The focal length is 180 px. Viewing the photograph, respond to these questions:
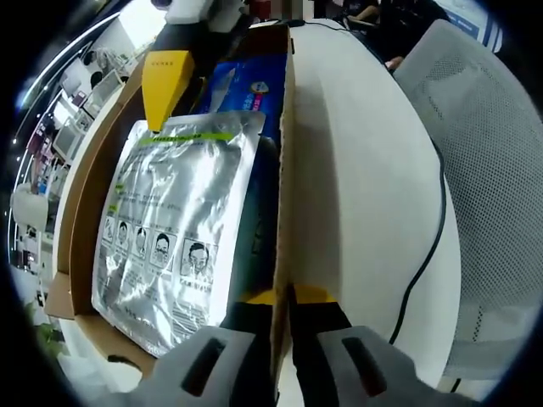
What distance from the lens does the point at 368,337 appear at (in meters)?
0.051

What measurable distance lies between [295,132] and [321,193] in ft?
0.221

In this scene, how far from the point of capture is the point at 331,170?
5.60 inches

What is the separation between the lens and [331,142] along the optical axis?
0.151 m

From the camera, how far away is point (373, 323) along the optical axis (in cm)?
9.8

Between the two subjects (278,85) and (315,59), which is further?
(315,59)

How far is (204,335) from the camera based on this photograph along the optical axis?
0.055 m

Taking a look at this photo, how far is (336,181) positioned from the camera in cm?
13.8

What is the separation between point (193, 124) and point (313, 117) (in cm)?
11.7

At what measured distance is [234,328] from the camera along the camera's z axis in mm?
63

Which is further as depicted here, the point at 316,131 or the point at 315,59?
the point at 315,59

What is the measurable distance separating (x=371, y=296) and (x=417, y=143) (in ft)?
0.510

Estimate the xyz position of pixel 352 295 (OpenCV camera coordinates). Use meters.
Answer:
(0.051, 0.063, 0.109)

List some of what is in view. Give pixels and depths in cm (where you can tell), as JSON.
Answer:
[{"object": "black cable", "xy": [433, 250]}, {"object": "table", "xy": [365, 186], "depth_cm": 13.3}, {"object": "open cardboard shoe box", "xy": [285, 153]}, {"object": "silver foil pouch", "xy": [178, 220]}, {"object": "blue soft pack", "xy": [250, 85]}, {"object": "white mesh chair", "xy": [501, 169]}]

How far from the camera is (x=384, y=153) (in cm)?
14.1

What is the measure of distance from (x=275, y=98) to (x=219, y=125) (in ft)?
0.150

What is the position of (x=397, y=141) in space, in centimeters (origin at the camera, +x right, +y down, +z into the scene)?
(11.6, -6.6, 14.3)

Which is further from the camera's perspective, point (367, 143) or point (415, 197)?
point (367, 143)
